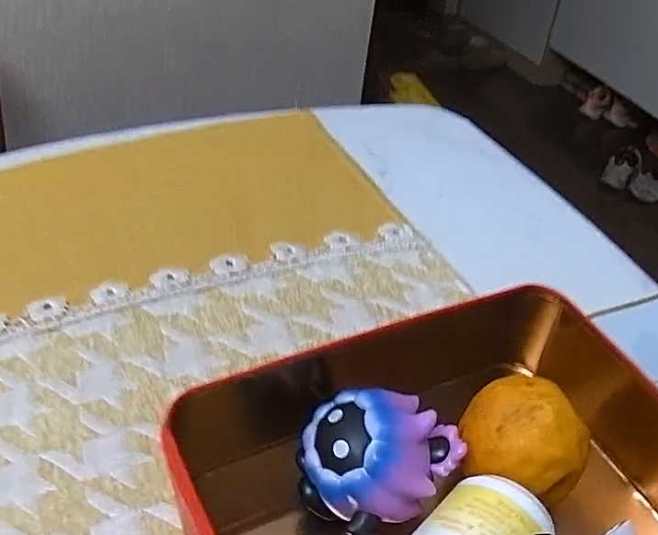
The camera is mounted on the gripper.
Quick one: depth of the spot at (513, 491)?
Approx. 0.223 m
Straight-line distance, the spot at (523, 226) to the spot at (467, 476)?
Approx. 0.241 m
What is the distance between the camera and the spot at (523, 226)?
Approx. 0.451 m
